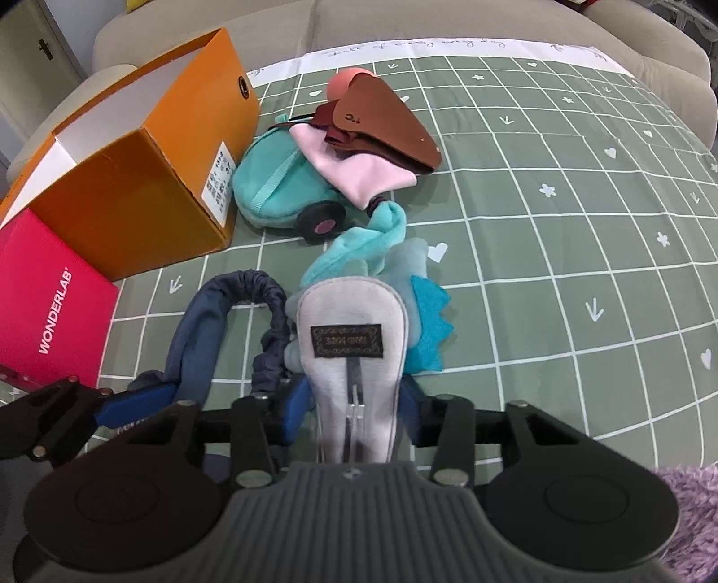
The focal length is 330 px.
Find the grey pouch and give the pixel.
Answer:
[354, 341]

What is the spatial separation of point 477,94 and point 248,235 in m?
0.267

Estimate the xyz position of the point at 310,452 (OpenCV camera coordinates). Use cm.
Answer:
(-2.2, 7.2, 15.2)

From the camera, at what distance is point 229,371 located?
0.190 metres

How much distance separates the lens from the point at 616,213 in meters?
0.190

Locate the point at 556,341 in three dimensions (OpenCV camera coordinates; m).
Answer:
(0.112, 0.021, 0.162)

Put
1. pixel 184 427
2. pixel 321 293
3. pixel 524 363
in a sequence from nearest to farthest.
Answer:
pixel 184 427 < pixel 321 293 < pixel 524 363

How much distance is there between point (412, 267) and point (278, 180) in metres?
0.126

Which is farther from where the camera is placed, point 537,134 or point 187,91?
point 537,134

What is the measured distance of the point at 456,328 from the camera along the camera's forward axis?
0.178 meters

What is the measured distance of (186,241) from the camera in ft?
0.728

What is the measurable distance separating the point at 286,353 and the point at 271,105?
12.64 inches

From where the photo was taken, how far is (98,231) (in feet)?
0.619

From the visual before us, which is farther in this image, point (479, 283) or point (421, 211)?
point (421, 211)

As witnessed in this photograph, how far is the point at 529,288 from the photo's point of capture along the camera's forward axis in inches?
7.07

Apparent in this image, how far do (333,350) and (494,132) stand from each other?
0.791 ft

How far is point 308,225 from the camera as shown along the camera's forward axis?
0.208 m

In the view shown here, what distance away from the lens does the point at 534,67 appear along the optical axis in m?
0.305
